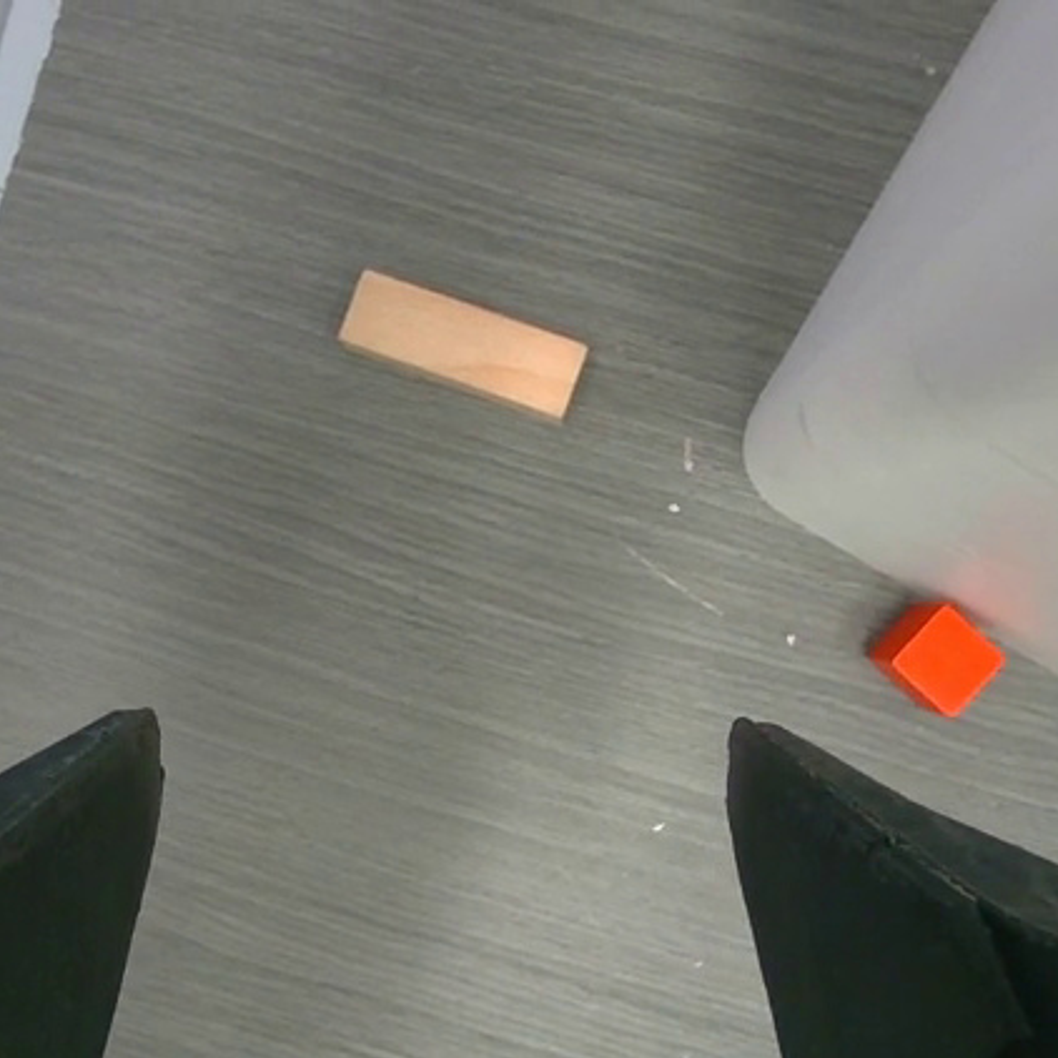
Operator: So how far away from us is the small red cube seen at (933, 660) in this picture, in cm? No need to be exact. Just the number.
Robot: 32
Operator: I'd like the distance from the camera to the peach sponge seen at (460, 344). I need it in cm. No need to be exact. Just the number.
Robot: 34
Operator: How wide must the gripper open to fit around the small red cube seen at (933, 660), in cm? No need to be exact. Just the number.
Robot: 3
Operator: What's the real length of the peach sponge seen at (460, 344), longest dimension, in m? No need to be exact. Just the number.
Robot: 0.07
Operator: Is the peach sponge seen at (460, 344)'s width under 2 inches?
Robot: Yes.
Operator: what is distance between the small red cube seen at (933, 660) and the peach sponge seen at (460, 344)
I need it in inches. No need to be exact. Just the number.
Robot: 7
